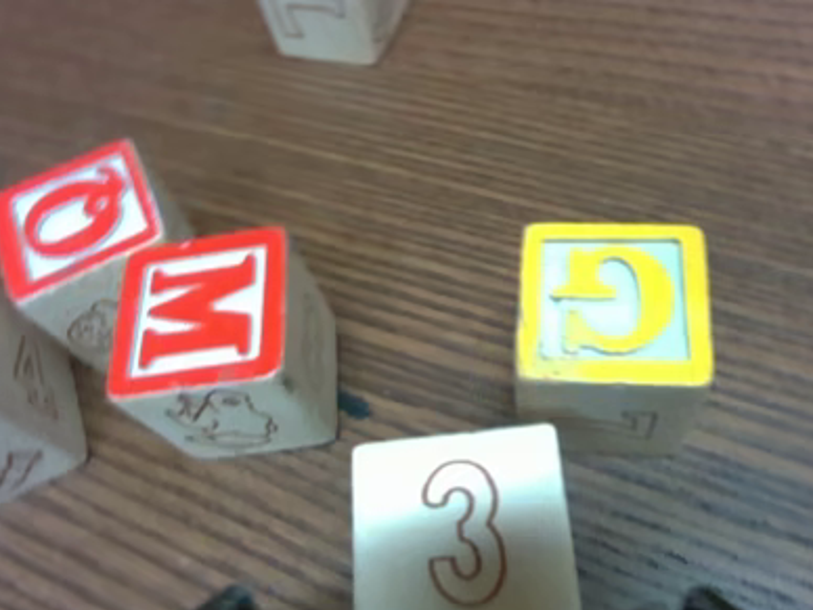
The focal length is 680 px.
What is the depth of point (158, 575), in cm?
12.5
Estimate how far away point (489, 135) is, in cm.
16.7
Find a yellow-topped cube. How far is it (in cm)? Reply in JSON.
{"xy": [617, 359], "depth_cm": 10.2}
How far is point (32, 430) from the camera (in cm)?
12.2
